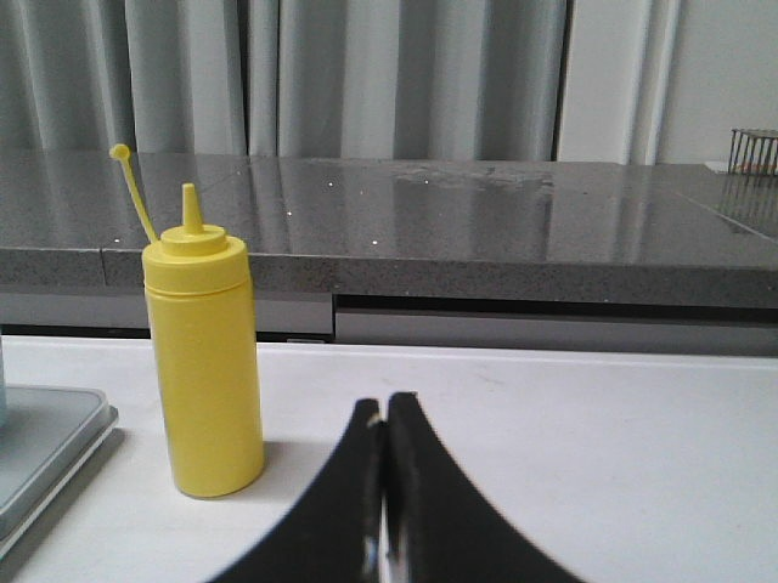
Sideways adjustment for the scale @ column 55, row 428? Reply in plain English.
To be in line with the scale, the fingertips should slide 225 millimeters to the left.
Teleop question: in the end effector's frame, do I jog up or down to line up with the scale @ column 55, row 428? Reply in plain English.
To aim directly at the scale @ column 55, row 428, the end effector must shift, in its own frame, down.
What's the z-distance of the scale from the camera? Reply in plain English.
The distance from the camera to the scale is 403 millimeters.
